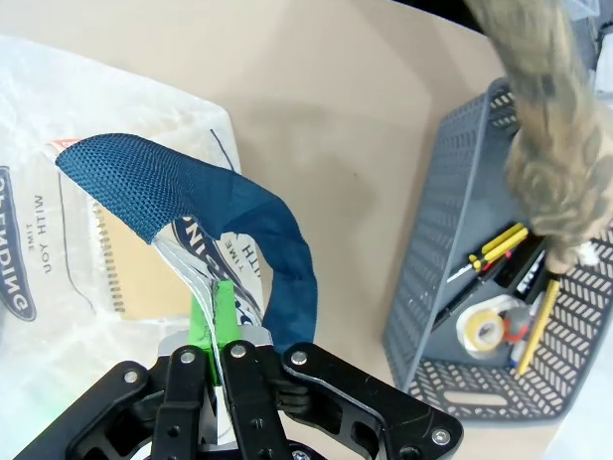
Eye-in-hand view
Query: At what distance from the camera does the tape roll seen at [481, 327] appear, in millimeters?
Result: 321 millimeters
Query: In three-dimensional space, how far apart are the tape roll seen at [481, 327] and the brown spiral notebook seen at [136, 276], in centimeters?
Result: 32.3 centimeters
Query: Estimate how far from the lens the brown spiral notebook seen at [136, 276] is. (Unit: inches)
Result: 10.8 inches
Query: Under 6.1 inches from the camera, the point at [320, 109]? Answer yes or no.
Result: No
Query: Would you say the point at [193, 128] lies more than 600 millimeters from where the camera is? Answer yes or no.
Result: No
